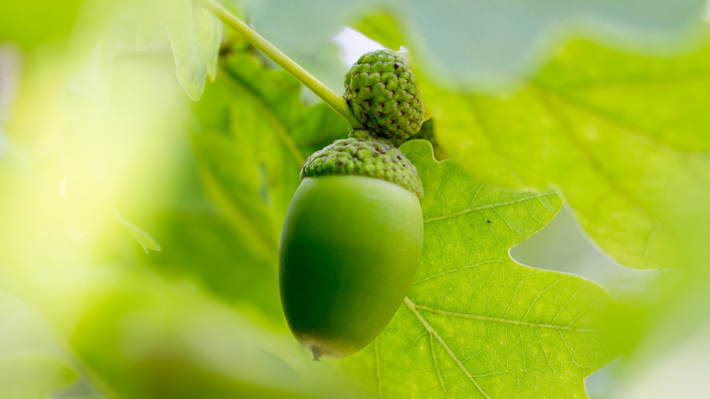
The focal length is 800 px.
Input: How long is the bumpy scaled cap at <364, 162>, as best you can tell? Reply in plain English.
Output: About 15 mm.
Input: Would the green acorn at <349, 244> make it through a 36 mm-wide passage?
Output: Yes.
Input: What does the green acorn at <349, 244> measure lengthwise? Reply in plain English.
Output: It's 29 mm long.
